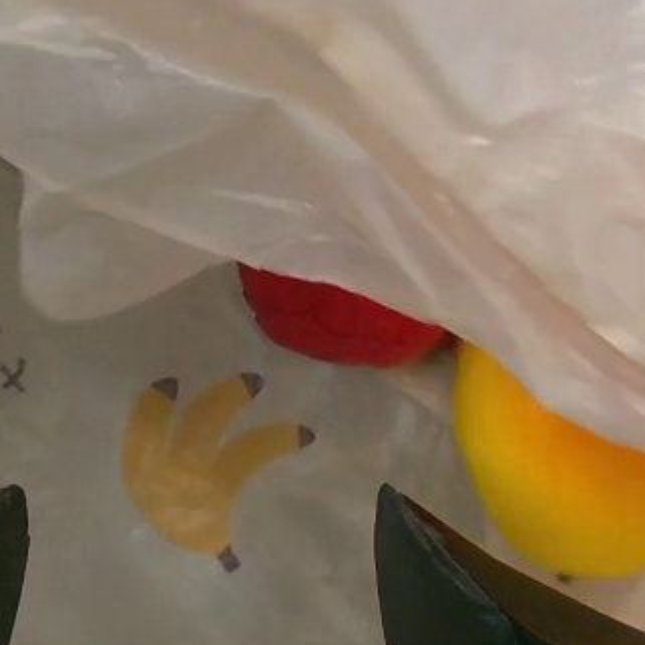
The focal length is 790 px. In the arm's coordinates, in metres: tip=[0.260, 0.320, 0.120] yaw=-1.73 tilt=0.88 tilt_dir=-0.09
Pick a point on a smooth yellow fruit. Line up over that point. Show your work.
Smooth yellow fruit: at (561, 479)
Where the gripper would land: (239, 469)
Gap right in the picture: about 0.083 m
Gap up in the picture: about 0.002 m
Picture right, in the arm's axes = (cos(yaw), sin(yaw)) = (cos(-1.73), sin(-1.73)) = (-0.159, -0.987)
Picture up, in the arm's axes = (-sin(yaw), cos(yaw)) = (0.987, -0.159)
Move = gap right * picture right + gap up * picture up = 0.083 * (-0.159, -0.987) + 0.002 * (0.987, -0.159) = (-0.011, -0.082) m
New position = tip + move = (0.260, 0.320) + (-0.011, -0.082) = (0.249, 0.238) m
Length of the move = sqrt((-0.011)^2 + (-0.082)^2) = 0.083 m
Lined up before the move (within 0.02 m)? 0.083 >= 0.02, so no
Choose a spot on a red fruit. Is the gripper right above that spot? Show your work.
Red fruit: at (340, 318)
Where the gripper would land: (239, 469)
Gap right in the picture: about 0.030 m
Gap up in the picture: about 0.042 m
Picture right, in the arm's axes = (cos(yaw), sin(yaw)) = (cos(-1.73), sin(-1.73)) = (-0.159, -0.987)
Picture up, in the arm's axes = (-sin(yaw), cos(yaw)) = (0.987, -0.159)
Move = gap right * picture right + gap up * picture up = 0.030 * (-0.159, -0.987) + 0.042 * (0.987, -0.159) = (0.037, -0.036) m
New position = tip + move = (0.260, 0.320) + (0.037, -0.036) = (0.297, 0.284) m
Length of the move = sqrt(0.037^2 + (-0.036)^2) = 0.052 m
Lined up (within 0.02 m)? 0.052 >= 0.02, so no
